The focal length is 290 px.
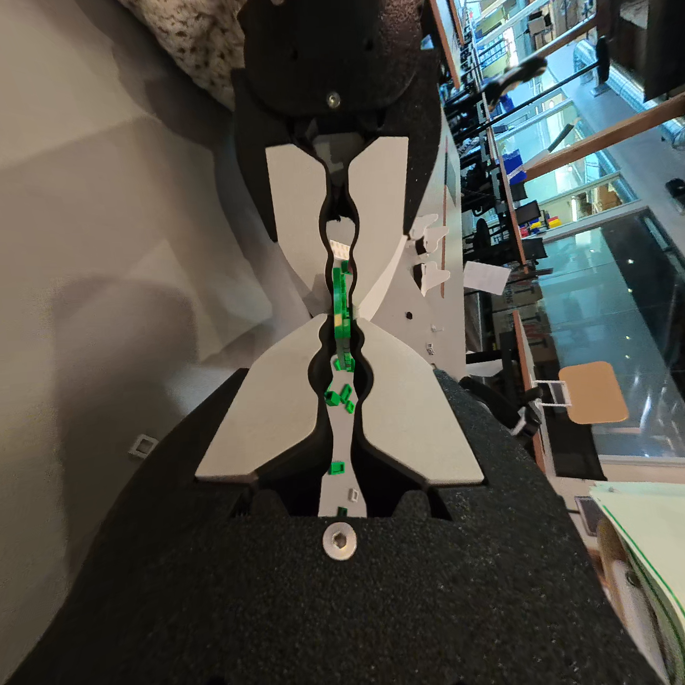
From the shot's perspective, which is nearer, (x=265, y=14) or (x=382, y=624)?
(x=382, y=624)

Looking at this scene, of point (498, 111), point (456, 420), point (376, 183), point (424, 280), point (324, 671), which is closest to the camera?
point (324, 671)

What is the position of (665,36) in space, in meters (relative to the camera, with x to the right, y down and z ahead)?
(3.552, -3.360, 3.160)

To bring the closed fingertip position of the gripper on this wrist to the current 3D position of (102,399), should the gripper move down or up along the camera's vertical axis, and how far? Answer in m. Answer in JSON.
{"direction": "down", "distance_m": 0.032}

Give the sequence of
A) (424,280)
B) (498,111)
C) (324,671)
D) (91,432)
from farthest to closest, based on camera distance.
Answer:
1. (498,111)
2. (424,280)
3. (91,432)
4. (324,671)

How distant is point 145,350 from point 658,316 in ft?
17.015

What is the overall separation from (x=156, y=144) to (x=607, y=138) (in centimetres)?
574.3

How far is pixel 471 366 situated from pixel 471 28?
545.4 cm

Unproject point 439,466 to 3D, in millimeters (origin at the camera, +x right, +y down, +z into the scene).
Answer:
(22, 28, 65)

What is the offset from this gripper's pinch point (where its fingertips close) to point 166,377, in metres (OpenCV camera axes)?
(-0.082, 0.026, -0.010)

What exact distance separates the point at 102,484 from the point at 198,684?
10.3cm

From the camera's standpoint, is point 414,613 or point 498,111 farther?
point 498,111

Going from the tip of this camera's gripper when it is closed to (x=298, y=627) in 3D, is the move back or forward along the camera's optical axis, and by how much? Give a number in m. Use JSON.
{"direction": "back", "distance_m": 0.103}

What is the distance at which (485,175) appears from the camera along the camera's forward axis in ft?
11.854

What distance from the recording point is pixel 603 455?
2.930m

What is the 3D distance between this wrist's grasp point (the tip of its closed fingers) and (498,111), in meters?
6.019

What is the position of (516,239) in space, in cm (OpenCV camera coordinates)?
(174.0, -102.4, 286.9)

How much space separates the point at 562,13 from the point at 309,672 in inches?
312.26

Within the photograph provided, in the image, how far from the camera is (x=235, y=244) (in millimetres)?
179

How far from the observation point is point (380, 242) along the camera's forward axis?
0.135 meters

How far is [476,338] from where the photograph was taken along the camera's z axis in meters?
4.414

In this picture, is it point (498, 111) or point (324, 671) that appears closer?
point (324, 671)

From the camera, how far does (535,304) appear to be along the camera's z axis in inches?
181.45

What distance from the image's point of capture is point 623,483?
349mm

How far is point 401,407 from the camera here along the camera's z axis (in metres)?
0.080

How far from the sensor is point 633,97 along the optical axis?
4197mm

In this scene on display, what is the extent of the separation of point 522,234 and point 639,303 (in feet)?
5.500
